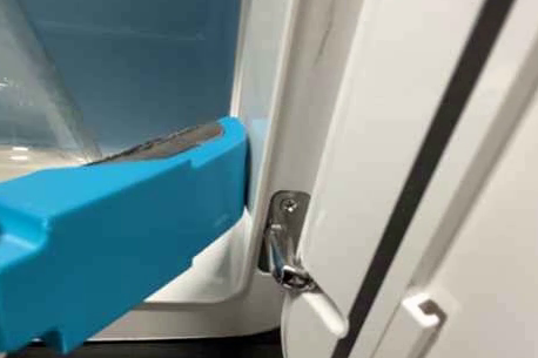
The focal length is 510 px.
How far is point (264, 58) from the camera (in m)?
0.15
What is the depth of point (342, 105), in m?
0.12
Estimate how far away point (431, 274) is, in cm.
11.0
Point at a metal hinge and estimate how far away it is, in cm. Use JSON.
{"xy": [288, 209], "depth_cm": 15.2}
